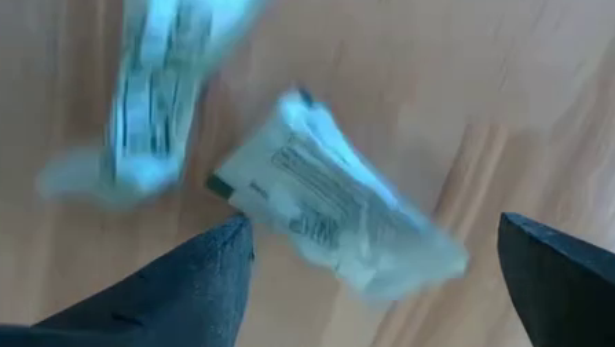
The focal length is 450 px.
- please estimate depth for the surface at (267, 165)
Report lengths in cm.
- 10.2cm
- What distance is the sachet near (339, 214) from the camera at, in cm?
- 10.7cm
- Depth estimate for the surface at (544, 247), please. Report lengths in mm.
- 83mm
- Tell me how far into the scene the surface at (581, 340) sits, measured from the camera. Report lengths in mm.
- 74mm
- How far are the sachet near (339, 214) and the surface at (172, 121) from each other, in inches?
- 1.7in
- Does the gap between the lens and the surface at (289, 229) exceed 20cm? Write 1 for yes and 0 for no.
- 0
